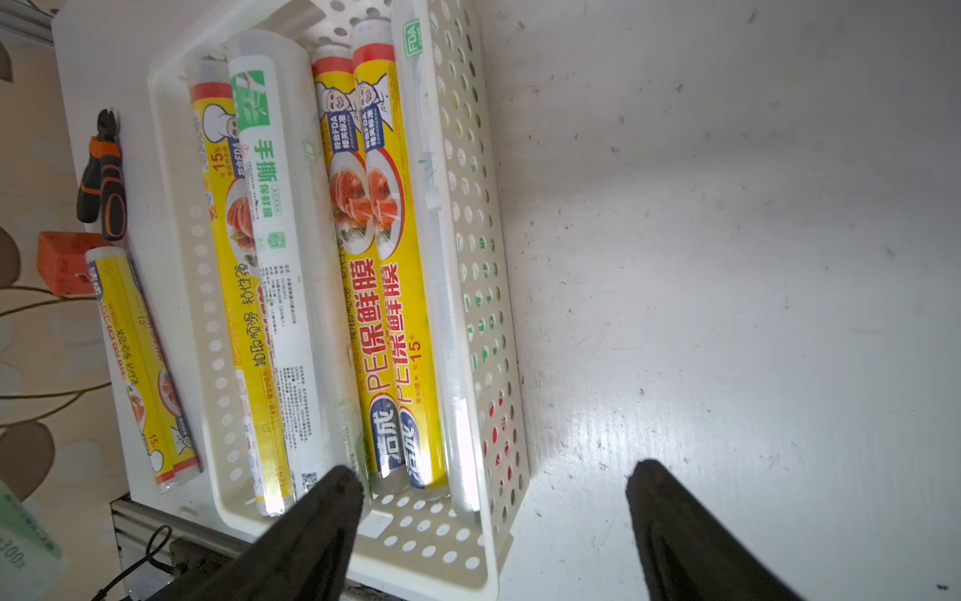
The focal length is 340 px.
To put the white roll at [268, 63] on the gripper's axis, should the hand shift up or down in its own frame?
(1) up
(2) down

(1)

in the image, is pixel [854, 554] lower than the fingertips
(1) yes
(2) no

(1)

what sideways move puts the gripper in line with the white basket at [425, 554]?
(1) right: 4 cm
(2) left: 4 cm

(2)

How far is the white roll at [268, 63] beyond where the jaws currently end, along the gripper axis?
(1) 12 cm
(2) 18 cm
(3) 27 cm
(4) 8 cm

(2)

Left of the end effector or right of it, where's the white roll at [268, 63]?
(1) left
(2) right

(1)

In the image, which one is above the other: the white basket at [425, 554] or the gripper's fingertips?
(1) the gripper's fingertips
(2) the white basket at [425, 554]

(1)

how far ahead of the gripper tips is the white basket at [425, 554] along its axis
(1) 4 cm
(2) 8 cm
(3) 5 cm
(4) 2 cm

(3)

